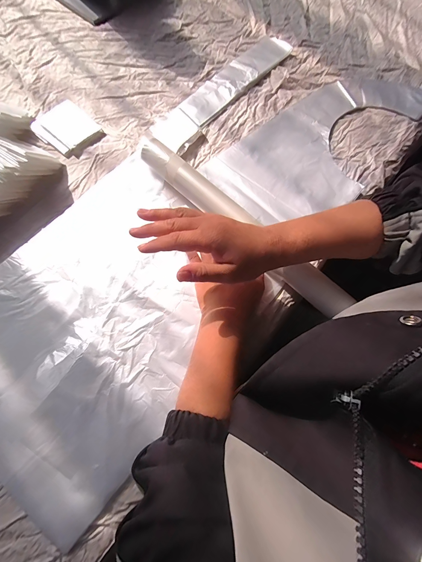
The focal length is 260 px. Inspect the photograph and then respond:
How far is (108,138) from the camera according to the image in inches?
16.92

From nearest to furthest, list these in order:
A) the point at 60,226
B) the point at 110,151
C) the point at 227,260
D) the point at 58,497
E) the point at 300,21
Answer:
the point at 227,260
the point at 58,497
the point at 60,226
the point at 110,151
the point at 300,21

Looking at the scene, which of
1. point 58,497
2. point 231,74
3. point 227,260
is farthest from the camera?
point 231,74

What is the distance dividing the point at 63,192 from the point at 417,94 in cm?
62.6

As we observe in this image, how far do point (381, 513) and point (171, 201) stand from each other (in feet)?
1.266

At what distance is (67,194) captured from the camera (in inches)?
15.68

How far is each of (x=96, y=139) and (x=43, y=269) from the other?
23.0cm

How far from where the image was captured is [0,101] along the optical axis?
440 millimetres

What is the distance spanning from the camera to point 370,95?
468 millimetres

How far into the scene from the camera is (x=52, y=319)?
1.109 feet

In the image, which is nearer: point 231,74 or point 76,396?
point 76,396

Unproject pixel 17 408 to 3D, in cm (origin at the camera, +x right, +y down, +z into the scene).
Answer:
(-22.0, 14.5, 29.9)

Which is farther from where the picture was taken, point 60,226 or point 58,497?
point 60,226

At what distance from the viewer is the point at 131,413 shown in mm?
307

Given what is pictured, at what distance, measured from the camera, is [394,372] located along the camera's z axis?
5.25 inches

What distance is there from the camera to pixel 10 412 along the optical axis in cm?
29.8

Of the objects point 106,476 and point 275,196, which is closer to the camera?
point 106,476

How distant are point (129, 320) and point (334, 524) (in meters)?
0.279

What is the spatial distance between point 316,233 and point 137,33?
1.835 ft

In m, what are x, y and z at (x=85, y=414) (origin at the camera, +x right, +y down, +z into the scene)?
(-0.146, 0.156, 0.306)

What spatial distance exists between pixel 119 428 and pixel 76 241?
251mm

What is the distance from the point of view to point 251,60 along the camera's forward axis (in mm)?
484

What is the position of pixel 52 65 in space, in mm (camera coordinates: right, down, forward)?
(-287, -391, 476)
